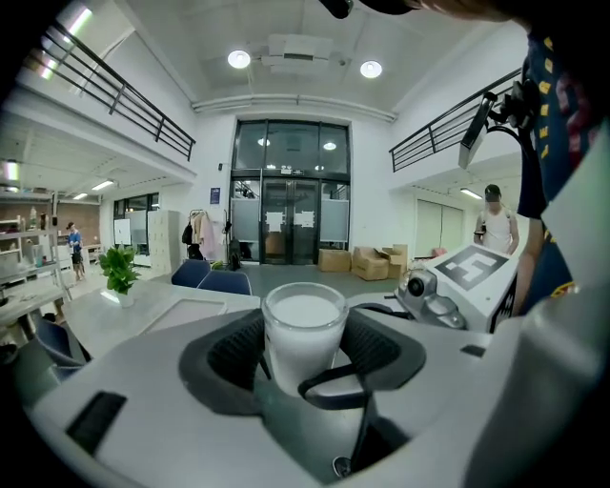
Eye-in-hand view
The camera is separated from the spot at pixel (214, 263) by 11 feet.
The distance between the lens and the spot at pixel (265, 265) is 13 feet.
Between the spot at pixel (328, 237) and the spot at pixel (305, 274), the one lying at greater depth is the spot at pixel (328, 237).
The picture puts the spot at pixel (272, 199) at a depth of 13 feet.
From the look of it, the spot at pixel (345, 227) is 14 feet from the camera.
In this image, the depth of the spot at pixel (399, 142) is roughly 11 feet.
